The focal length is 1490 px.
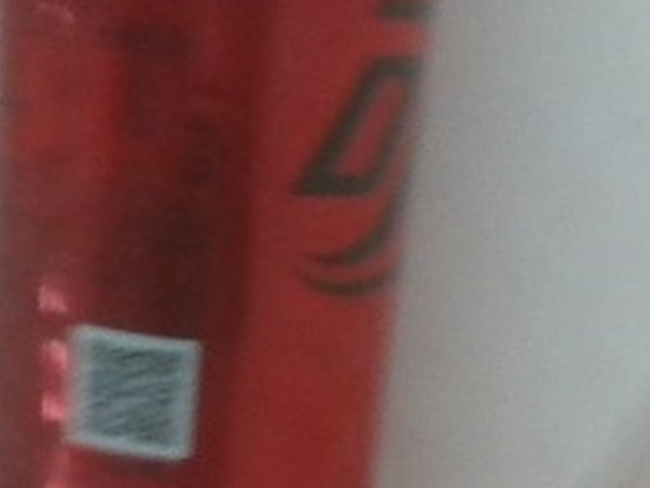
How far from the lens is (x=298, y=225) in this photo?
0.19 metres

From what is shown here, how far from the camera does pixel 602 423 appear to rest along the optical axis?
235mm

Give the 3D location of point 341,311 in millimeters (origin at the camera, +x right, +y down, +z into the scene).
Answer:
(2, 9, 199)

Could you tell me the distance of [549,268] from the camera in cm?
23.1

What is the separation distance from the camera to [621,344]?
23.3cm

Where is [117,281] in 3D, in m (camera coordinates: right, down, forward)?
(-0.026, 0.005, 0.185)

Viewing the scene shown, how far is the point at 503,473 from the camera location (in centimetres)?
23.8

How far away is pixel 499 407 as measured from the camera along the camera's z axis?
23.6 cm

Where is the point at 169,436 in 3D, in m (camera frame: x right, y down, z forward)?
(-0.020, 0.025, 0.189)

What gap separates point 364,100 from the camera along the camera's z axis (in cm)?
19.3

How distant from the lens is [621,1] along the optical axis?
8.84 inches

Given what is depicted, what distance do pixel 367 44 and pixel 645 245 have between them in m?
0.06

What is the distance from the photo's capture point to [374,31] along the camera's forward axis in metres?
0.19
